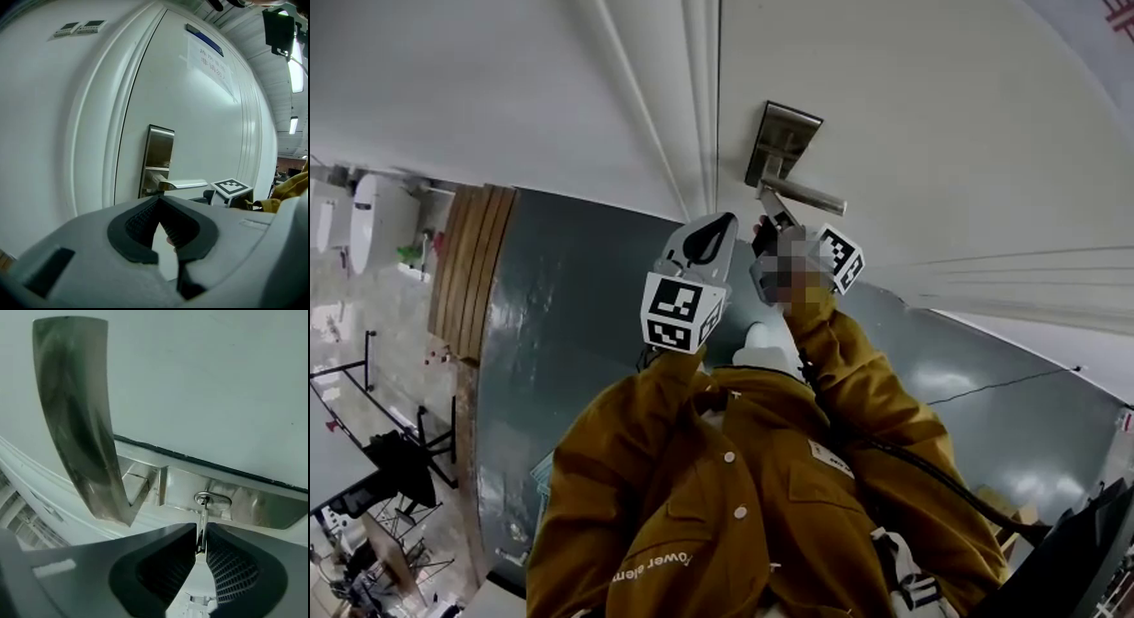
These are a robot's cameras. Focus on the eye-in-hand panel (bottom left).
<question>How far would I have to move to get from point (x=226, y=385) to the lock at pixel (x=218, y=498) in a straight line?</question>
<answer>10.8 centimetres</answer>
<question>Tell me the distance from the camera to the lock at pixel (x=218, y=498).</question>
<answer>13.2 centimetres</answer>
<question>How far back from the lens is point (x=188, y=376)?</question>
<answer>8.8 centimetres</answer>
